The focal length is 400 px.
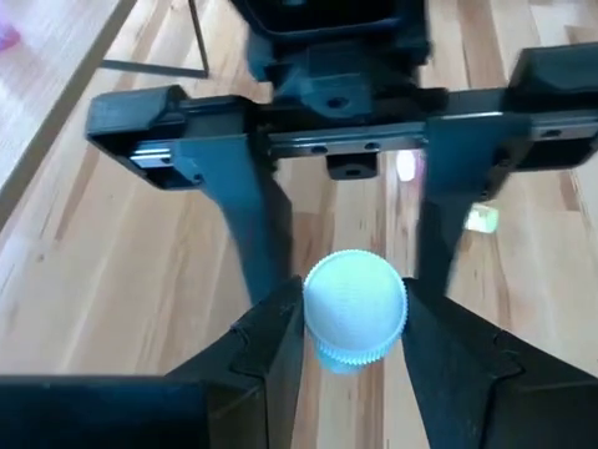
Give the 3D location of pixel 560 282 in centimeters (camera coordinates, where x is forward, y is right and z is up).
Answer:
(31.1, 21.0, -4.7)

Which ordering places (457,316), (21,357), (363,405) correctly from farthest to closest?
(21,357) → (363,405) → (457,316)

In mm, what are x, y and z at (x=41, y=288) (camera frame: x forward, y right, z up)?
(315, -195, -49)

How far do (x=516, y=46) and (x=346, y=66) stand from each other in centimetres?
44.0

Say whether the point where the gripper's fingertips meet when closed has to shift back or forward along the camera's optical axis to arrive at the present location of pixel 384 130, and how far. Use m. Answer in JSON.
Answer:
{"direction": "forward", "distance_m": 0.023}

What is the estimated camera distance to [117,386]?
3.5cm

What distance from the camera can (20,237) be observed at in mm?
338

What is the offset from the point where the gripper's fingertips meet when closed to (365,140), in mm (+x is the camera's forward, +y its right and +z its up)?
(26, 6, 48)

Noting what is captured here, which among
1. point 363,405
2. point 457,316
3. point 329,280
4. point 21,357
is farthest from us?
point 21,357

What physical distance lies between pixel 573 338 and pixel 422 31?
10.85 inches

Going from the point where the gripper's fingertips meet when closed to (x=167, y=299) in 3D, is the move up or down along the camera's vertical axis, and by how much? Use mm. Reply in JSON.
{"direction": "down", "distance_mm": 37}

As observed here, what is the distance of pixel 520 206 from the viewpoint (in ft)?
1.138

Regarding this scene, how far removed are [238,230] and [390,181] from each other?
239 millimetres

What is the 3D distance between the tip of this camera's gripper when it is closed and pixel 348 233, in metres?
0.229

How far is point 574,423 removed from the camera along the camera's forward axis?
1.69 inches

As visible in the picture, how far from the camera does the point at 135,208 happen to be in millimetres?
351

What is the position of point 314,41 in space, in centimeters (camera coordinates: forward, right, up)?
(12.7, 0.5, 5.7)

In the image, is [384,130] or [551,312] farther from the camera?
[551,312]

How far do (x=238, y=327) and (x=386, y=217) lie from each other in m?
0.283

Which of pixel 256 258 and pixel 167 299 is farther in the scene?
pixel 167 299

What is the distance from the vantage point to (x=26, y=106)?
213 millimetres

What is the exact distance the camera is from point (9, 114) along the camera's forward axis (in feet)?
0.691

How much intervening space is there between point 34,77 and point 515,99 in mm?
236

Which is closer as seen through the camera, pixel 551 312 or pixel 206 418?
pixel 206 418

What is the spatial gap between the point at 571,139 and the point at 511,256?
22.1 cm

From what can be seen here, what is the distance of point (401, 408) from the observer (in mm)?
268

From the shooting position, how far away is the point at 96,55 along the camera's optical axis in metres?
0.243
